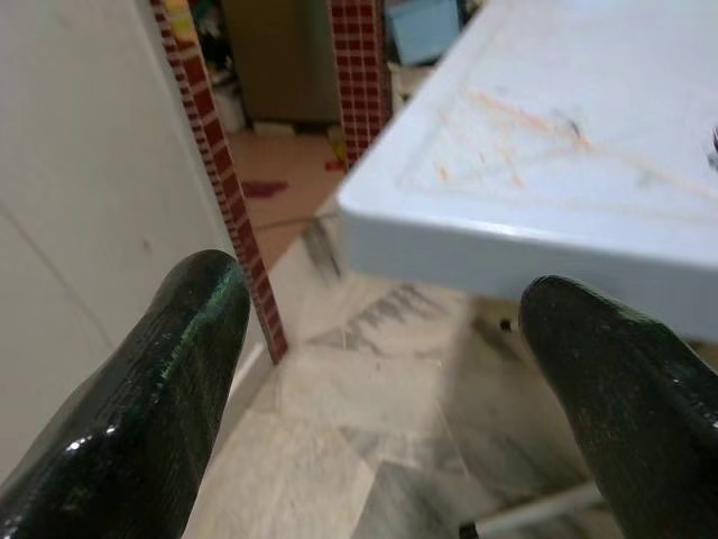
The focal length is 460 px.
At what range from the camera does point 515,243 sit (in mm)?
216

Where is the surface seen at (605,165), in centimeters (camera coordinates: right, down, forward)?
(13.7, -5.8, 25.4)

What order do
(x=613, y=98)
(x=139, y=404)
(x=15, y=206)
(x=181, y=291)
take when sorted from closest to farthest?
(x=139, y=404) → (x=181, y=291) → (x=613, y=98) → (x=15, y=206)

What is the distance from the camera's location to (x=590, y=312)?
0.268 feet

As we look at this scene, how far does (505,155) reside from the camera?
273mm

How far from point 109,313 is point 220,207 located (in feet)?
0.888

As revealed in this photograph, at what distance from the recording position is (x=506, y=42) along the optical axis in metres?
0.462

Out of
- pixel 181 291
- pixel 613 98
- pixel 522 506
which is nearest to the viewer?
pixel 181 291

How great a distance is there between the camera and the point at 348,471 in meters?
0.875

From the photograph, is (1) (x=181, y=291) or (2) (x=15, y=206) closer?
(1) (x=181, y=291)

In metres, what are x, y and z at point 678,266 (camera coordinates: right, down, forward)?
(0.136, -0.001, 0.194)

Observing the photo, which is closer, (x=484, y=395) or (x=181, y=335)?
(x=181, y=335)

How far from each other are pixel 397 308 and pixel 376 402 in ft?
0.941

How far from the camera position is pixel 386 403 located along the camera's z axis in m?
0.977

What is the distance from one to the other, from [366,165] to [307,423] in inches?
31.16

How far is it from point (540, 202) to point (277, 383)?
91.1 centimetres

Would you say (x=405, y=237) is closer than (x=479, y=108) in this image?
Yes

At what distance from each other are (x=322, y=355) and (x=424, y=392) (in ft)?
0.857

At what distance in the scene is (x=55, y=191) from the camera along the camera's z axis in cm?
56.1

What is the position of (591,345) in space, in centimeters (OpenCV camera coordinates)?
(4.0, 1.3, 7.8)

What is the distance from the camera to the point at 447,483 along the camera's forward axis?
84.2cm

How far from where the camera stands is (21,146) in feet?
1.701

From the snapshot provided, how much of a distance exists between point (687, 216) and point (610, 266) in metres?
0.049
